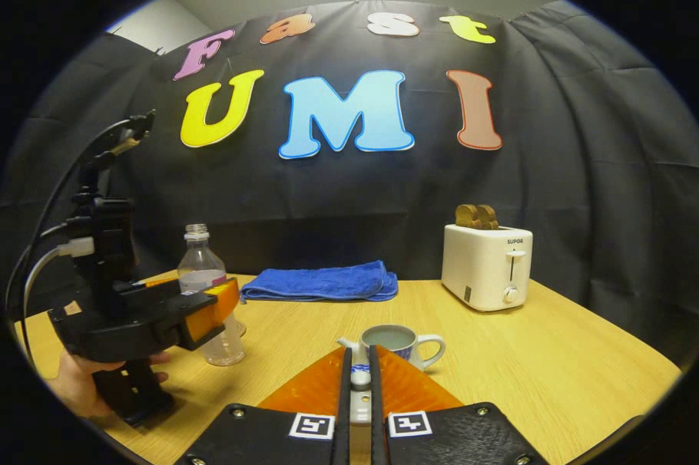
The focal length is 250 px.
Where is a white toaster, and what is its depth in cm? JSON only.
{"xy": [484, 253], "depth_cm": 38.0}
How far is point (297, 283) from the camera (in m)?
0.53
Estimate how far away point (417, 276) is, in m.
0.63
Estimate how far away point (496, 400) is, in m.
0.17
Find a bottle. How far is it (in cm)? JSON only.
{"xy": [200, 270], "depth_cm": 22.1}
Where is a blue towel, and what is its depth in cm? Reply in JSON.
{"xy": [365, 281], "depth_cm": 52.6}
